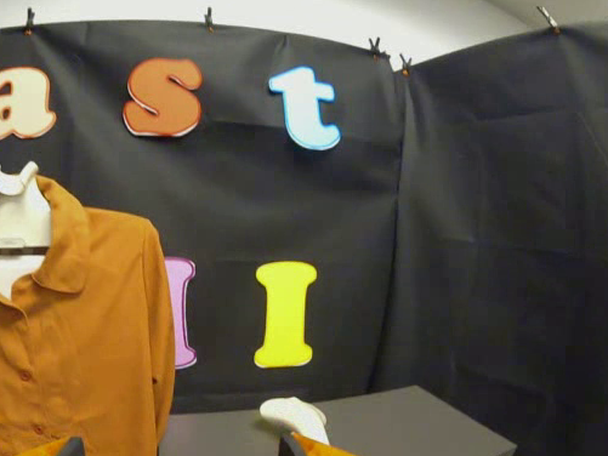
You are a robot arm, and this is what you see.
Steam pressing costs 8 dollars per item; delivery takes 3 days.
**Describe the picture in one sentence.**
An orange-brown button-up shirt hangs on a white form in front of a black curtain with colourful letters, beside a grey surface holding a white object.

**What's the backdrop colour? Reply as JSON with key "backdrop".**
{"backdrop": "black"}

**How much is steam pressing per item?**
Steam pressing costs 8 dollars per item.

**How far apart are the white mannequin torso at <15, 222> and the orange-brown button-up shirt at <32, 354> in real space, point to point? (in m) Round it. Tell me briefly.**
0.21 m

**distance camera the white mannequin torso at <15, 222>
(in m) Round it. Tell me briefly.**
Depth: 0.43 m.

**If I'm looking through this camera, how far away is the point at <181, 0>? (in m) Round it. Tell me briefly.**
About 0.98 m from the camera.

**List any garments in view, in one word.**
Shirt

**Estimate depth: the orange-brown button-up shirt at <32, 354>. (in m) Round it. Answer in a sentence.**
I'd estimate 0.39 m.

